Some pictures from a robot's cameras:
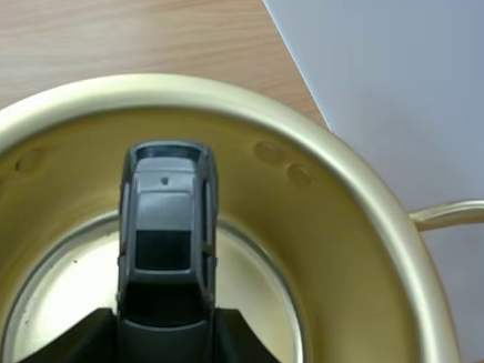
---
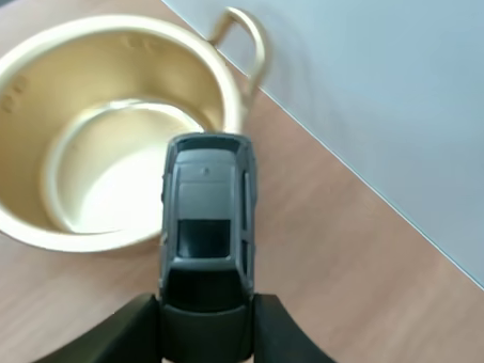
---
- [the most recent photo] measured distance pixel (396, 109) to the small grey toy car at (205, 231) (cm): 15.8
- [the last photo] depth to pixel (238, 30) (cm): 31.5
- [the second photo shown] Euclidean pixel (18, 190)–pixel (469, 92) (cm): 26.7
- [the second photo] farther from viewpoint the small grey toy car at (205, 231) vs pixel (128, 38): pixel (128, 38)
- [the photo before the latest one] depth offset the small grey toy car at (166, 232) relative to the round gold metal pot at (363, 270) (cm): -4.1
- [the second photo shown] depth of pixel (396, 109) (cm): 22.5
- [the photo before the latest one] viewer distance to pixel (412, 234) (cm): 13.0
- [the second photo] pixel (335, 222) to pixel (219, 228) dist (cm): 19.0
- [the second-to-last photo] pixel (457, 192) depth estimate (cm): 17.4
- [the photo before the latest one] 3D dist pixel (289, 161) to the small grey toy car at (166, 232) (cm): 6.2
